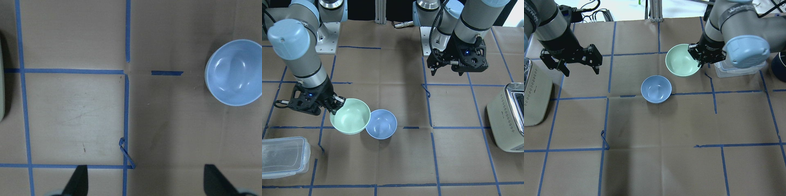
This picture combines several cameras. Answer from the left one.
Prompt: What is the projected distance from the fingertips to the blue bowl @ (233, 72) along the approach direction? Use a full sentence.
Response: The axial distance from the jaws to the blue bowl @ (233, 72) is 11 in.

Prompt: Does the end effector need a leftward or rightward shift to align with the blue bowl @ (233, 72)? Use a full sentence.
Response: Horizontally, the blue bowl @ (233, 72) is offset from the gripper to the right.

